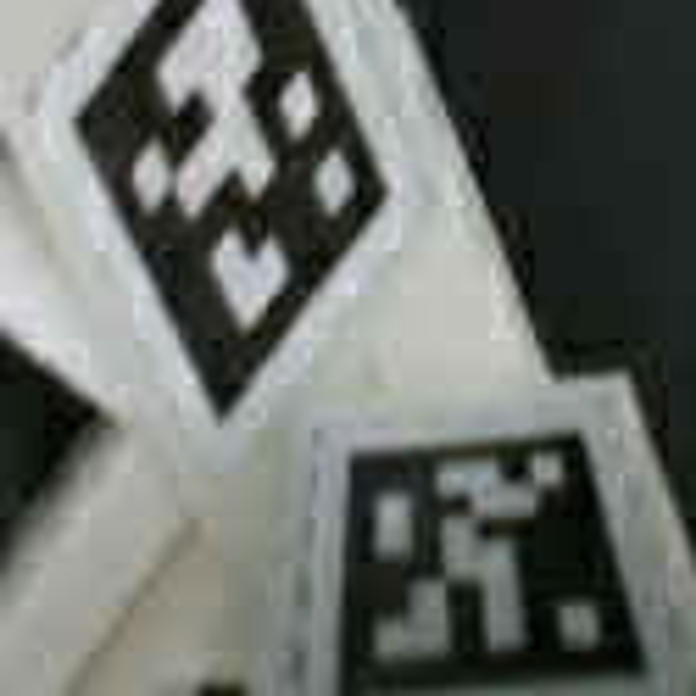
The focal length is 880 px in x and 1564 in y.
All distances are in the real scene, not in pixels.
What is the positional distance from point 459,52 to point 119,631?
0.101 metres

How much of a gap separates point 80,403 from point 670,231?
0.414ft

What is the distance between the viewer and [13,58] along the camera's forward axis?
0.087 meters

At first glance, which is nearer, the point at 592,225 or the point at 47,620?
the point at 47,620

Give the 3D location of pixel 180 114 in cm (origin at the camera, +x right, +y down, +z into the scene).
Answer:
(-1.6, -1.3, 8.8)

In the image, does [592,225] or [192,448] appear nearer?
[192,448]

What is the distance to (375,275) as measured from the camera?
0.091 m

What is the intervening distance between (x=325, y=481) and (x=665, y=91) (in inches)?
4.94

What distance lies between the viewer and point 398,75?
0.087 metres

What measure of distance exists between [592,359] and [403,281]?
0.363ft

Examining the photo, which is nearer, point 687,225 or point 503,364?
point 503,364

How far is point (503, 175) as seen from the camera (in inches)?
7.18

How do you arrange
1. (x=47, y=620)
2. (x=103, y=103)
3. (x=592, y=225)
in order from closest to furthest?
(x=103, y=103), (x=47, y=620), (x=592, y=225)

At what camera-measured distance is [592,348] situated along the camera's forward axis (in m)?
0.190

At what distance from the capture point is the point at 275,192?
0.089m

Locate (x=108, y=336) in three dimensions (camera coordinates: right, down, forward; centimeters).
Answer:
(-2.4, -0.1, 9.2)

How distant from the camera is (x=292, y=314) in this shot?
0.300 ft

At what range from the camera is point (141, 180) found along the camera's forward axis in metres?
0.089

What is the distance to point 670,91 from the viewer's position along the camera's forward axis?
179 mm

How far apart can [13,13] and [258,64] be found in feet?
0.076

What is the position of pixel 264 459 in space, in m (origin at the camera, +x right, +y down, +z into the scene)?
(-0.009, 0.007, 0.094)

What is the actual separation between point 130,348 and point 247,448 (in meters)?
0.013

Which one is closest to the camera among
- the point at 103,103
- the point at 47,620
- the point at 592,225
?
the point at 103,103
